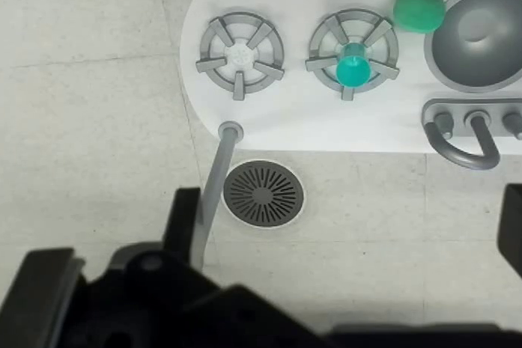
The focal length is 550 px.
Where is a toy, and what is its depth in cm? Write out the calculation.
Location: (419, 10)
Edges: (393, 5), (445, 13)
Size in the image = sqrt((445 - 393)^2 + (13 - 5)^2) = 53 px
Physical size ≈ 7.2 cm
Distance from the camera = focal length * physical size / size in the image = 550 * 7.2 / 53 = 74.7 cm
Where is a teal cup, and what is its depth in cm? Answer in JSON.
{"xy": [353, 69], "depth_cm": 81.9}
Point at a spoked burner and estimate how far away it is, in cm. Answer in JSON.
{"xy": [321, 38], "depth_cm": 83.8}
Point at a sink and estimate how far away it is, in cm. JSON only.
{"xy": [491, 40], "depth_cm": 80.9}
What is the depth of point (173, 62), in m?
1.468
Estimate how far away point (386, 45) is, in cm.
82.3
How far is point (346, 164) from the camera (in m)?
1.554
